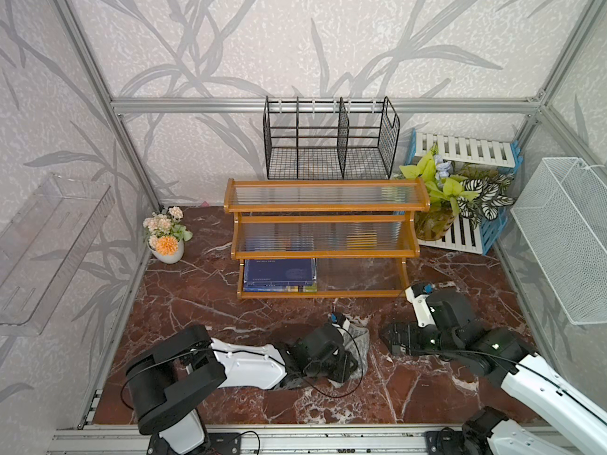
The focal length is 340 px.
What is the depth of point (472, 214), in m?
0.893
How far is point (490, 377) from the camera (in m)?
0.549
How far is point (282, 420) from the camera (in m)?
0.795
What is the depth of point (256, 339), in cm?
92.3
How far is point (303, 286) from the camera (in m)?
0.985
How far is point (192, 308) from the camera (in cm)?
97.8
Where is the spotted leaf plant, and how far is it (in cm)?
(492, 197), 89.9 cm
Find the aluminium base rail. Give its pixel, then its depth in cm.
(407, 447), 76.8 cm
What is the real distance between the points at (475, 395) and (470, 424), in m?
0.181
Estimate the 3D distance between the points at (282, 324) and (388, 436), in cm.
36.4
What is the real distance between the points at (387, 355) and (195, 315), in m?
0.535
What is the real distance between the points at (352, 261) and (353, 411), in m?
0.433
